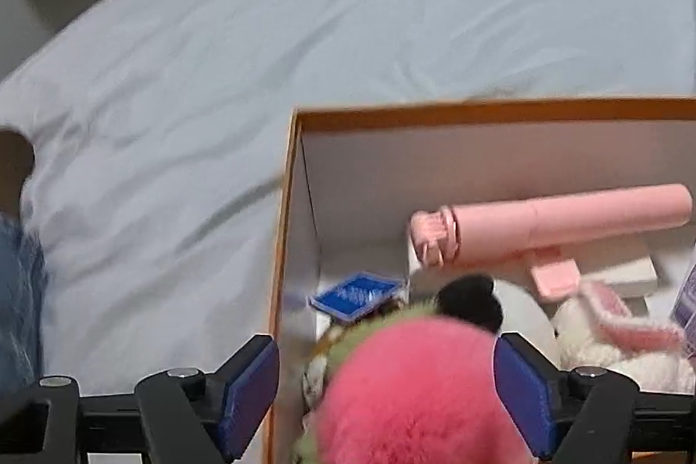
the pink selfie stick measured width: 3 cm.
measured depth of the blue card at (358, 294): 32 cm.
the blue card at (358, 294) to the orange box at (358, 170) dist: 8 cm.
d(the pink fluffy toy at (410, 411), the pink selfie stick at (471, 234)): 14 cm.
